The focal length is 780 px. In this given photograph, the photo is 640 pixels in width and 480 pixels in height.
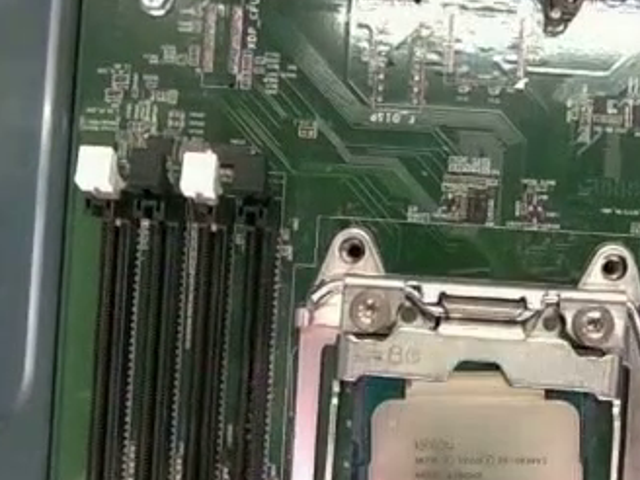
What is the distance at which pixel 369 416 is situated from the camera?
16.0 centimetres

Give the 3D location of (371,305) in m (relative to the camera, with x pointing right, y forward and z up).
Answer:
(0.011, 0.159, -0.013)

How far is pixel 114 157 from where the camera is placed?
0.516 ft

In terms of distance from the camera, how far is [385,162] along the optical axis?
0.167 metres

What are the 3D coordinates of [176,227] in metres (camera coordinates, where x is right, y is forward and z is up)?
(-0.029, 0.166, 0.003)

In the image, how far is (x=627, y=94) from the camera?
161mm

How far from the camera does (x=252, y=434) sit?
16.6cm

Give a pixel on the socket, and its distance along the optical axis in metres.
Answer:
(344, 449), 0.162 metres

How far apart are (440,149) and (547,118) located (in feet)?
0.079

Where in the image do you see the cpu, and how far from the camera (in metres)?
(473, 463), 0.150 metres

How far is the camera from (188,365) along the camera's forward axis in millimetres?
169

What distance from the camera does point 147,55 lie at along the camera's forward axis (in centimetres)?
17.5

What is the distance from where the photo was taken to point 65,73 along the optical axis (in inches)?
6.84

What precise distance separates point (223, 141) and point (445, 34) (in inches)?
2.10

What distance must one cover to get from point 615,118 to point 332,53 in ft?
0.205

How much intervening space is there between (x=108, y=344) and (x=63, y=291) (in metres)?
0.015
